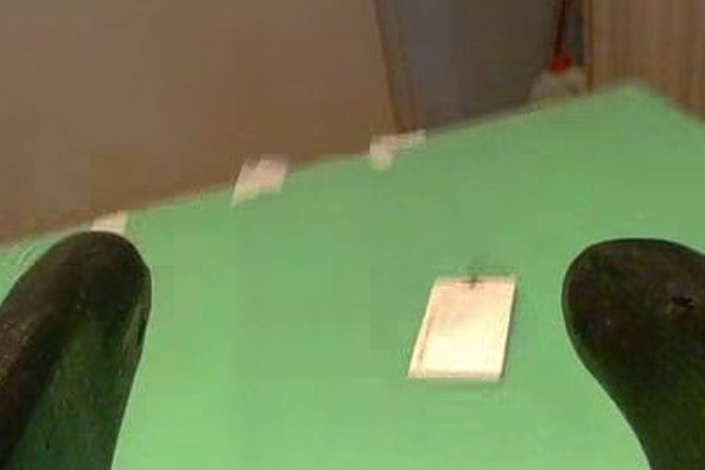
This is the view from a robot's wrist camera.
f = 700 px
> For a 2 cm opening, is the hook plate @ (465, 329) narrow enough? Return a boolean.
false
> Depth to the hook plate @ (465, 329), please. Report lengths in cm.
37.8 cm
